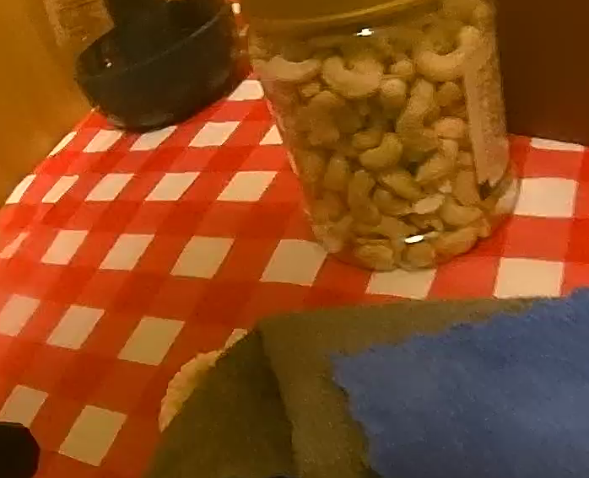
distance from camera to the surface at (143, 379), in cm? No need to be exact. about 28 centimetres
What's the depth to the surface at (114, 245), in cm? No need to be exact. about 36 centimetres
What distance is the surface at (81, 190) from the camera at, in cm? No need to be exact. about 43 centimetres
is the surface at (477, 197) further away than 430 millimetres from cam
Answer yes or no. no
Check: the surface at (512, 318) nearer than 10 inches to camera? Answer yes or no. yes
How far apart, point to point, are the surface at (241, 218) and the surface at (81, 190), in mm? about 151 millimetres
